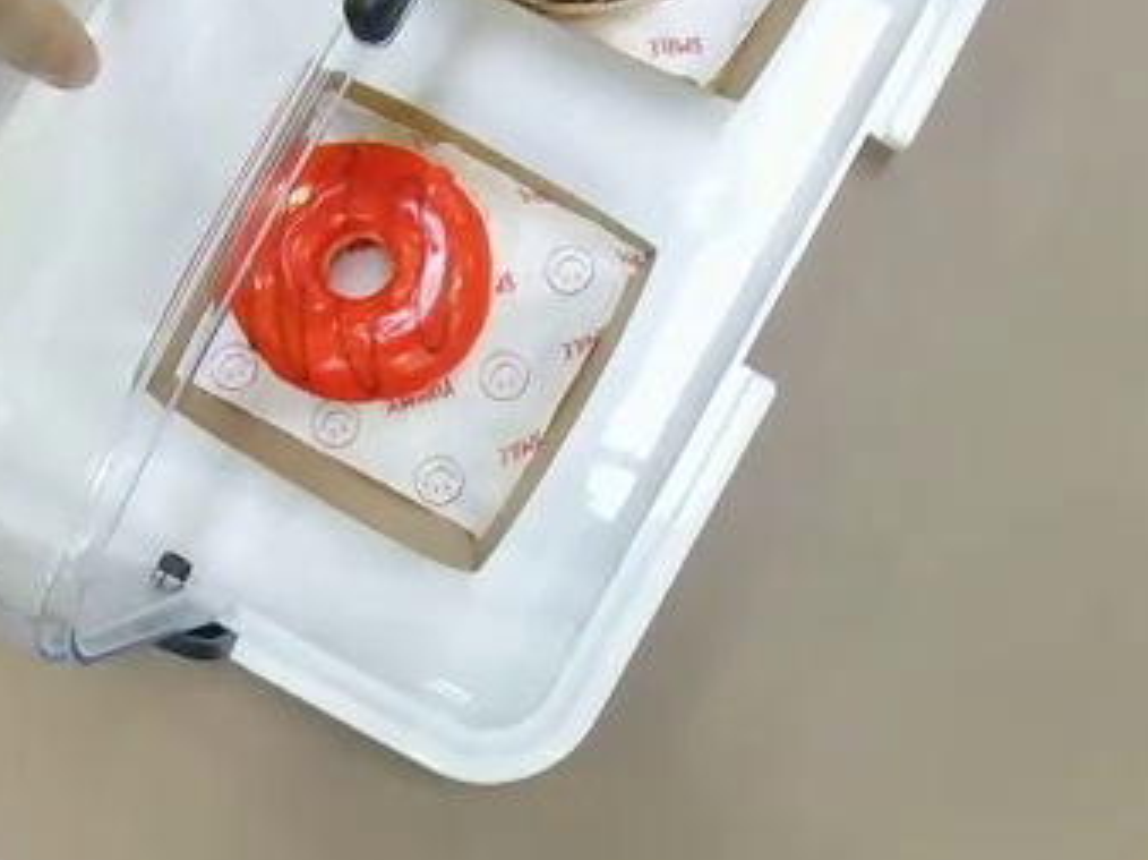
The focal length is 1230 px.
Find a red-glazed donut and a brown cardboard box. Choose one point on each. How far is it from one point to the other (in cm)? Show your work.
Red-glazed donut: pixel (358, 195), depth ≈ 40.0 cm
Brown cardboard box: pixel (388, 511), depth ≈ 42.9 cm
Offset in the image plane ≈ 10.7 cm
Depth offset = 42.9 − 40.0 = 2.9 cm
Distance = √(offset in the image plane² + depth offset²) = √(10.7² + 2.9²) = 11.1 cm
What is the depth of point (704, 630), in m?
0.461
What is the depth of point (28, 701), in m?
0.456
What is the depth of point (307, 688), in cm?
43.2
